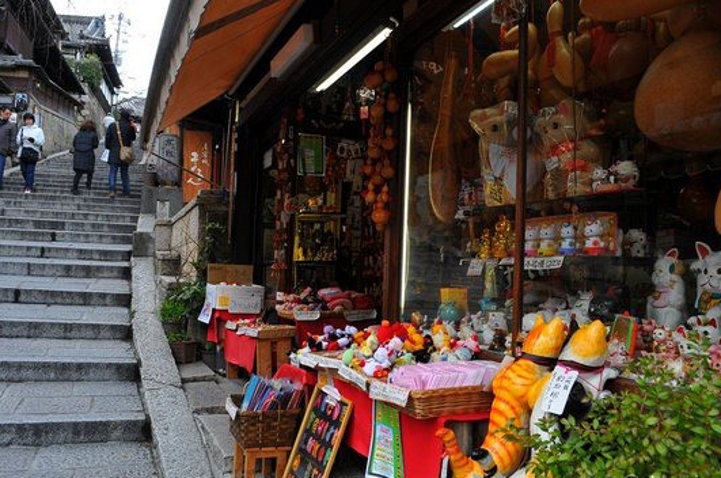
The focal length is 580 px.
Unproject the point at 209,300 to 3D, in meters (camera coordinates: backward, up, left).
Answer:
(-6.52, -0.70, 1.70)

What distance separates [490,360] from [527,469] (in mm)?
1161

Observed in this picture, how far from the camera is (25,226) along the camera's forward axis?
10.3 meters

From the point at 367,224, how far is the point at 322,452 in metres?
3.72

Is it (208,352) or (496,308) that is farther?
(208,352)

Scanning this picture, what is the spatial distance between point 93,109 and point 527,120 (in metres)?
35.9

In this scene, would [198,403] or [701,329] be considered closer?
[701,329]

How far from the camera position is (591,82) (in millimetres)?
3271

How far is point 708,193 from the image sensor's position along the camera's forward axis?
2.70 meters

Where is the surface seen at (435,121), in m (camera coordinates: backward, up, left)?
(-4.33, 0.87, -0.55)

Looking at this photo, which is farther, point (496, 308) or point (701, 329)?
point (496, 308)

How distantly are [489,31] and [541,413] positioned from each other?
2.58m

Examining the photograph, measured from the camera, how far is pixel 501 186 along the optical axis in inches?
146

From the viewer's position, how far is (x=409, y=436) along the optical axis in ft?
9.43

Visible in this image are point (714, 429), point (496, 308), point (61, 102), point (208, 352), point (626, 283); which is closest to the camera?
point (714, 429)

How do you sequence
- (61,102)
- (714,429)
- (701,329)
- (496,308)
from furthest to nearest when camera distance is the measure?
(61,102) > (496,308) > (701,329) > (714,429)

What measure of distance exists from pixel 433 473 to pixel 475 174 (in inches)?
82.4

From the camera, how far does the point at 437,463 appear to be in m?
2.67

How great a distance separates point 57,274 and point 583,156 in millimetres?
7840

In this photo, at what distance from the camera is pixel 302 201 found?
23.2 feet

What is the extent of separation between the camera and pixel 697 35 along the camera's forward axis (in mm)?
2563

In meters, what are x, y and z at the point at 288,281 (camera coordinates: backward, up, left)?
(-7.13, -0.53, 0.89)

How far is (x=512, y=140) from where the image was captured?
11.7 feet
